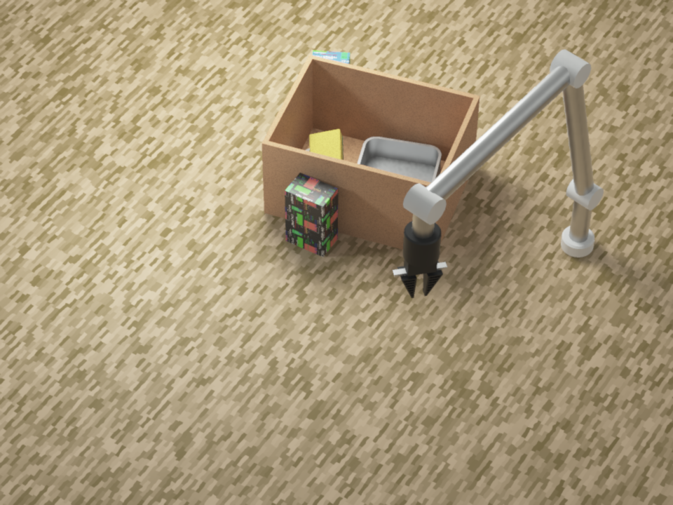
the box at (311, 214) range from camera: 13.4 ft.
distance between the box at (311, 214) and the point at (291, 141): 0.9 ft.
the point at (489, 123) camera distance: 14.6 ft.
